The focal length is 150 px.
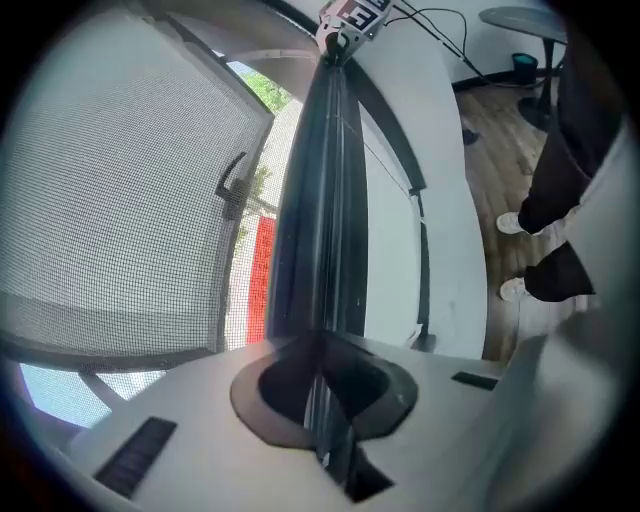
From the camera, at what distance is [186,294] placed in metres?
0.26

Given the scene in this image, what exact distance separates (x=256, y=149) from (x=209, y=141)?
146 mm

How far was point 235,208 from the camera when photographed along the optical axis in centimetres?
34.7

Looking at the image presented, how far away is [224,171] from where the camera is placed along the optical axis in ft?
1.10

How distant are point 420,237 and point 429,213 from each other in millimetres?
159

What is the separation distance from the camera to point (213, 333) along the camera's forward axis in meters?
0.29

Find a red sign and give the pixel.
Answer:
[263,269]

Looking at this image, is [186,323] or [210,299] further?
[210,299]

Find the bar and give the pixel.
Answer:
(318, 210)

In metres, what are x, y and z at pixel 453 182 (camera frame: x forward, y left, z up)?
(0.671, -0.783, 0.428)

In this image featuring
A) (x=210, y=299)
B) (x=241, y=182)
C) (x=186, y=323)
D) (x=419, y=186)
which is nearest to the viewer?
(x=186, y=323)

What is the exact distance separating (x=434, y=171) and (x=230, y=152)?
99.3 centimetres

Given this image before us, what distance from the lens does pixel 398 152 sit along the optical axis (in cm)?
59.7

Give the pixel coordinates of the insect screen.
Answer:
(131, 199)

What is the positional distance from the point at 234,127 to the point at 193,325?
1.816 ft

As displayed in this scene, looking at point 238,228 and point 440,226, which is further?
point 440,226

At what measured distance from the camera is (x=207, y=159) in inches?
11.43

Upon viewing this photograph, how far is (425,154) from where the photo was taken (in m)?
0.59

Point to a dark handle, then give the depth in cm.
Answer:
[231, 184], 34.1 cm

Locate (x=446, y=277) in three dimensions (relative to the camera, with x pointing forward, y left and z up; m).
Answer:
(0.663, -0.667, -0.120)

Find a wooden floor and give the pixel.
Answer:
(500, 150)

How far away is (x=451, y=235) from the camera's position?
67.7 centimetres
